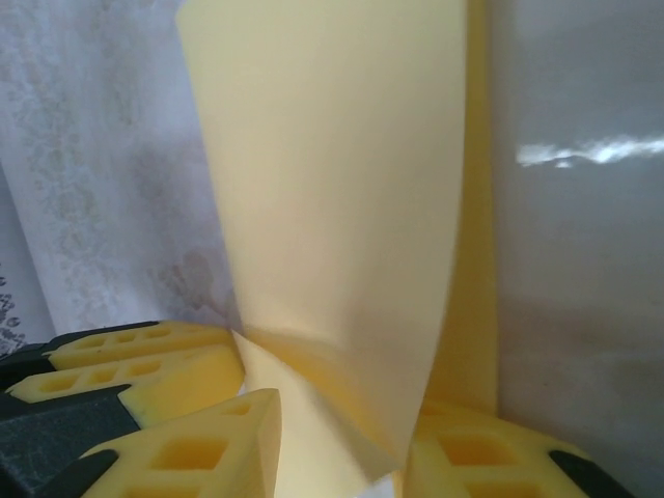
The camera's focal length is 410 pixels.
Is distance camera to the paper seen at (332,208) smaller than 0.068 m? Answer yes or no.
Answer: No
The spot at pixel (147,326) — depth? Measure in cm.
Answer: The depth is 16.6 cm.
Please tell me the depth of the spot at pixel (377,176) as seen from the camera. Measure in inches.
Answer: Looks like 3.4 in.
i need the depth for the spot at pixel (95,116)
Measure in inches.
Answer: Estimated at 8.0 in.
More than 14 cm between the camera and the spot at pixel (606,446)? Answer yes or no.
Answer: No
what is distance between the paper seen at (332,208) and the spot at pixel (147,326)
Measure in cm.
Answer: That's roughly 10.9 cm.
